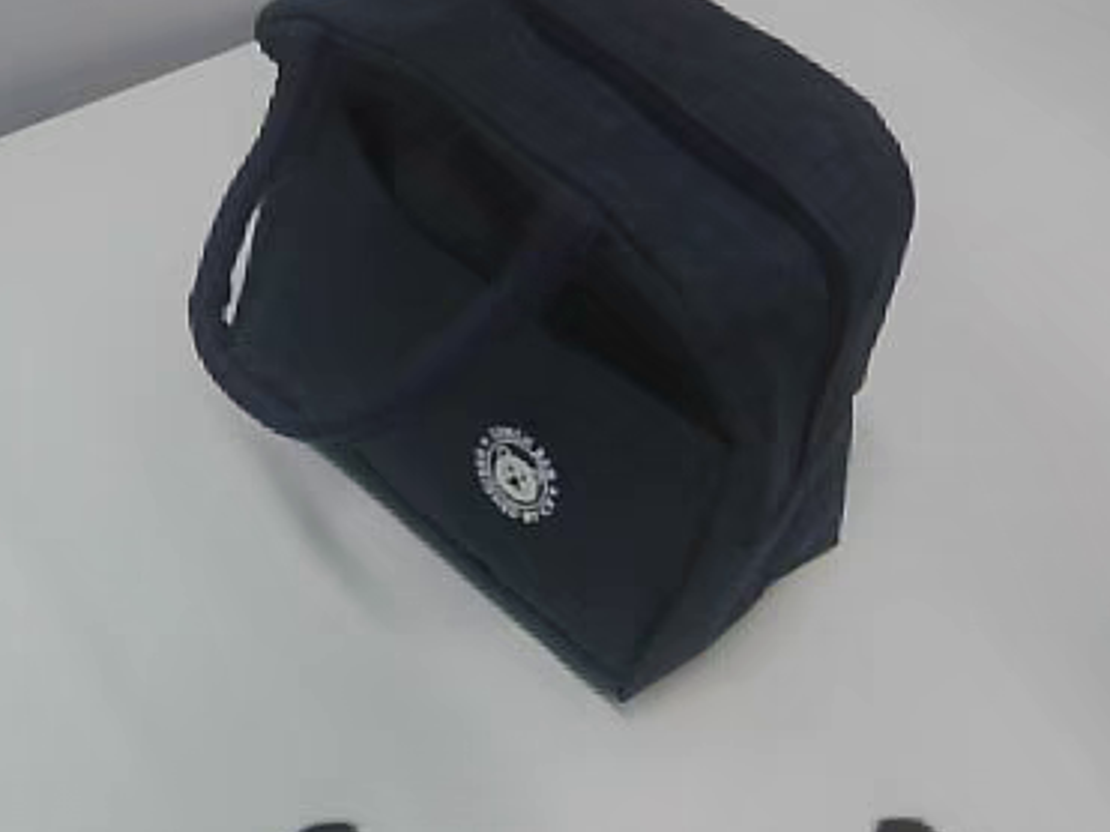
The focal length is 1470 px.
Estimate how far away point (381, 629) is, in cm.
51.4
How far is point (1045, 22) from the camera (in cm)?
70.9
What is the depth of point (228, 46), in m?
0.717
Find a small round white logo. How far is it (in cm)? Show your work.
Location: (516, 474)
Endpoints: (482, 440), (552, 510)
Size in pixels = sqrt((552 - 482)^2 + (510 - 440)^2) = 99 px
Real size ≈ 3.1 cm
Distance = focal length * real size / size in pixels = 1470 * 3.1 / 99 = 46.0 cm
